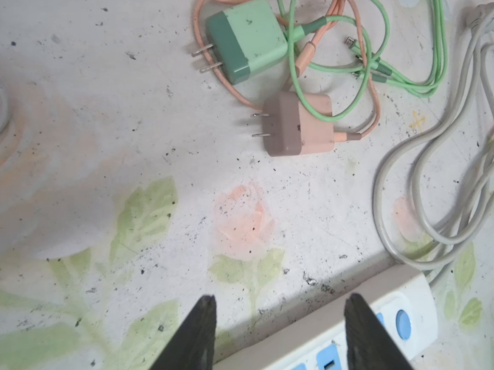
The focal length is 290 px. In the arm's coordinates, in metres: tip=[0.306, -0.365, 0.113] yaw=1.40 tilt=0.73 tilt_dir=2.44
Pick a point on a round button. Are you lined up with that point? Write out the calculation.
Round button: at (403, 321)
Going straight down, the gripper lands at: (217, 254)
Gap right in the picture ≈ 0.135 m
Gap up in the picture ≈ -0.052 m
Picture right, in the arm's axes = (cos(yaw), sin(yaw)) = (cos(1.40), sin(1.40)) = (0.170, 0.985)
Picture up, in the arm's axes = (-sin(yaw), cos(yaw)) = (-0.985, 0.170)
Move = gap right × picture right + gap up × picture up = 0.135 × (0.170, 0.985) + (-0.052) × (-0.985, 0.170) = (0.074, 0.124) m
New position = tip + move = (0.306, -0.365) + (0.074, 0.124) = (0.380, -0.241) m
Length of the move = √(0.074² + 0.124²) = 0.144 m
Lined up (within 0.02 m)? 0.144 ≥ 0.02, so no
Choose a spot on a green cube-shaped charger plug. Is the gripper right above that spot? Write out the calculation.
Green cube-shaped charger plug: at (245, 33)
Going straight down, the gripper lands at: (217, 254)
Gap right in the picture ≈ 0.009 m
Gap up in the picture ≈ 0.136 m
Picture right, in the arm's axes = (cos(yaw), sin(yaw)) = (cos(1.40), sin(1.40)) = (0.170, 0.985)
Picture up, in the arm's axes = (-sin(yaw), cos(yaw)) = (-0.985, 0.170)
Move = gap right × picture right + gap up × picture up = 0.009 × (0.170, 0.985) + 0.136 × (-0.985, 0.170) = (-0.132, 0.032) m
New position = tip + move = (0.306, -0.365) + (-0.132, 0.032) = (0.174, -0.333) m
Length of the move = √((-0.132)² + 0.032²) = 0.136 m
Lined up (within 0.02 m)? 0.136 ≥ 0.02, so no
